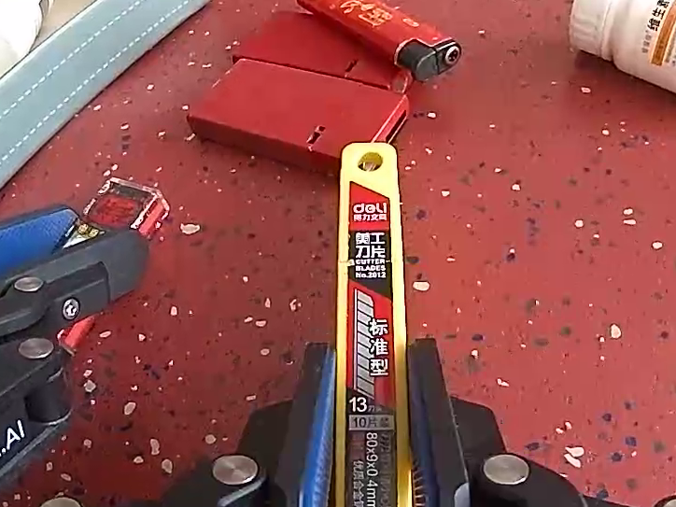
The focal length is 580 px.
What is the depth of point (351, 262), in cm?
13.1
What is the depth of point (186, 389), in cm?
13.4
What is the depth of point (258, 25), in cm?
24.0
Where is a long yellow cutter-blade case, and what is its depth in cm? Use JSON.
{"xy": [372, 283], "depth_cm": 12.7}
